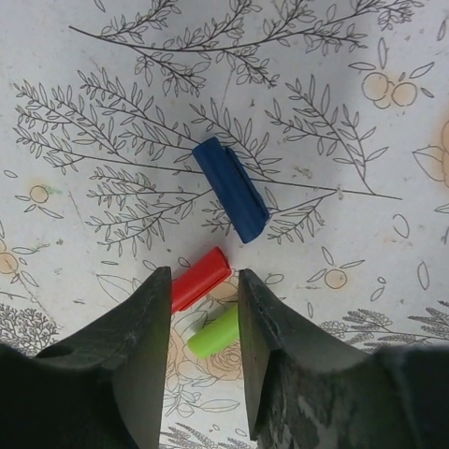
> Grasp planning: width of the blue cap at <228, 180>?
14 millimeters
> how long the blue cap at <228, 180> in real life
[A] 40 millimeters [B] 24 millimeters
[A]
